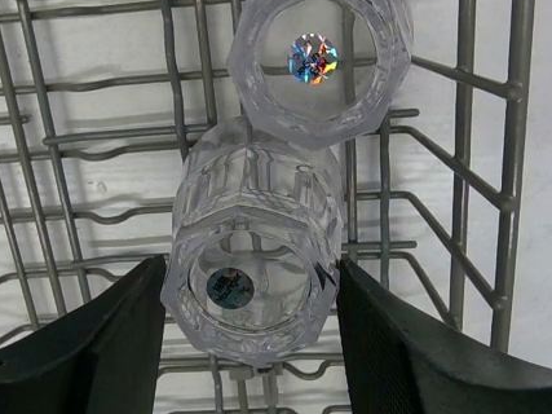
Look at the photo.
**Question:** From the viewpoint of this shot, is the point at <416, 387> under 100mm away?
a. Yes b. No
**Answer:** a

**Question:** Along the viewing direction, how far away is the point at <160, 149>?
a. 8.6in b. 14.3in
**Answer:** a

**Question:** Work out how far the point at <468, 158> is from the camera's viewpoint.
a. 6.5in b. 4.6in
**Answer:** a

